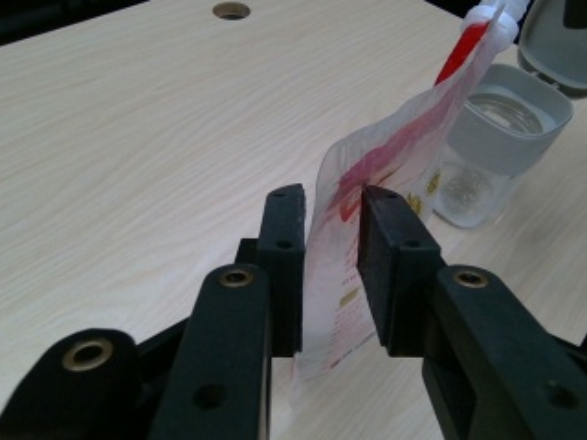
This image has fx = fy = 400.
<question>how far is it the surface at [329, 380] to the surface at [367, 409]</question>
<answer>29 millimeters</answer>
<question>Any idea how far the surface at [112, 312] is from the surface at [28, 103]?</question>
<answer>249 millimeters</answer>
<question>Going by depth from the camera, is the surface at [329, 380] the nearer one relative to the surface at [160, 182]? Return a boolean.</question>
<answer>true</answer>
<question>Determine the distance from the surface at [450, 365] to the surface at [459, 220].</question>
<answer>275 millimeters</answer>
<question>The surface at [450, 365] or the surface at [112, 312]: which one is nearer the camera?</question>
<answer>the surface at [450, 365]</answer>
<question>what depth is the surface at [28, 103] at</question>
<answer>388 millimeters</answer>
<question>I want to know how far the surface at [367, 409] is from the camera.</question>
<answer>242 millimeters</answer>
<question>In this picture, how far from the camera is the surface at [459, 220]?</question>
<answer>324 millimeters</answer>
